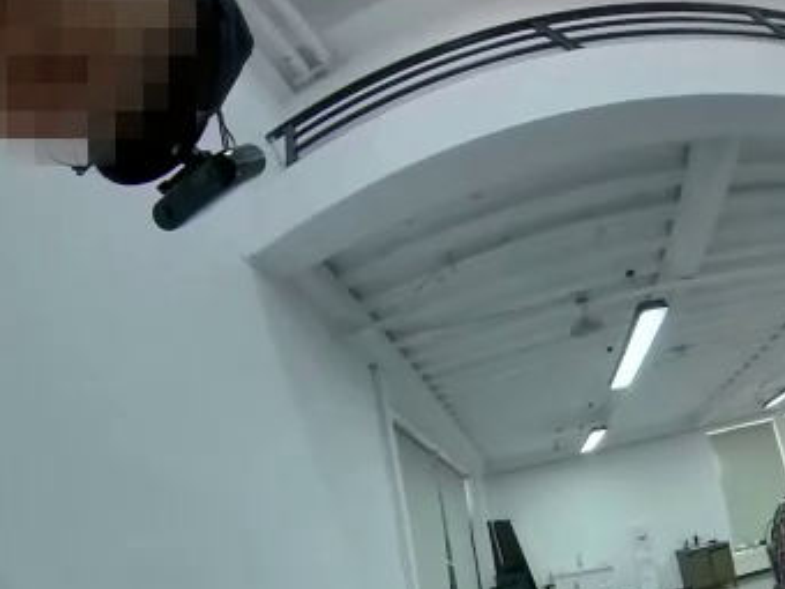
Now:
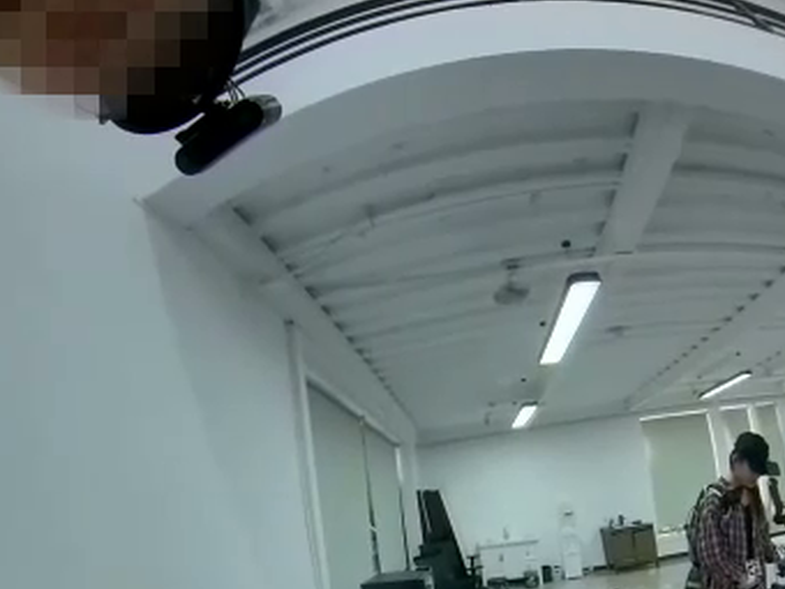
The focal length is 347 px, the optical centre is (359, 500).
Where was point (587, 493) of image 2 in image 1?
[660, 514]
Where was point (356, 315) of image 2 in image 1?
[432, 355]
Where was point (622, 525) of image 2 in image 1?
[697, 546]
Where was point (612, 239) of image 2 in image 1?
[674, 265]
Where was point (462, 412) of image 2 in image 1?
[530, 440]
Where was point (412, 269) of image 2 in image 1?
[486, 308]
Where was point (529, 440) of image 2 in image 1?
[598, 463]
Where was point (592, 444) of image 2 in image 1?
[662, 464]
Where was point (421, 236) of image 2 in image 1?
[495, 278]
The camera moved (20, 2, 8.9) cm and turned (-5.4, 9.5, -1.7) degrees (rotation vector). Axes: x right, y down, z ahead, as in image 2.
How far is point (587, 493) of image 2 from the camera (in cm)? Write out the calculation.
Match in image 1: (660, 514)
Lens distortion: too large to triangulate
Depth by eye ≈ 495.8 cm
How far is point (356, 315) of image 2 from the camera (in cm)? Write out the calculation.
Match in image 1: (432, 355)
Lens distortion: too large to triangulate
Depth by eye ≈ 236.6 cm
